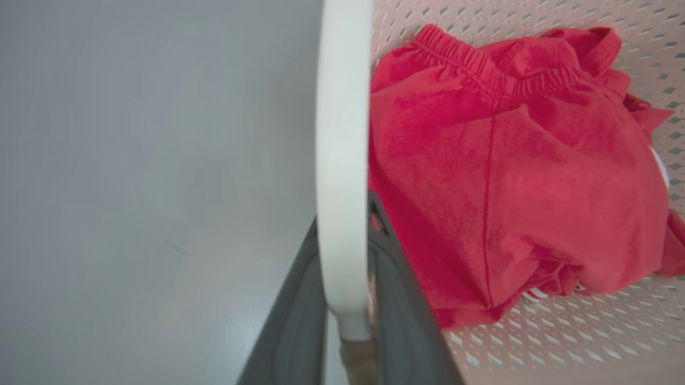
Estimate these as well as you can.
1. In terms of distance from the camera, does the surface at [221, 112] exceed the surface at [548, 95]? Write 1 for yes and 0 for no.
1
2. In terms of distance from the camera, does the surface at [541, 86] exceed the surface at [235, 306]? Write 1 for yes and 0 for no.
0
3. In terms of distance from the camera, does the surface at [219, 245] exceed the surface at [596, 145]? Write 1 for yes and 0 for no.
1
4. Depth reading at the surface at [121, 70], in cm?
18.3 cm
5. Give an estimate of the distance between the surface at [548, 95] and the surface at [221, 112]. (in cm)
20.4 cm
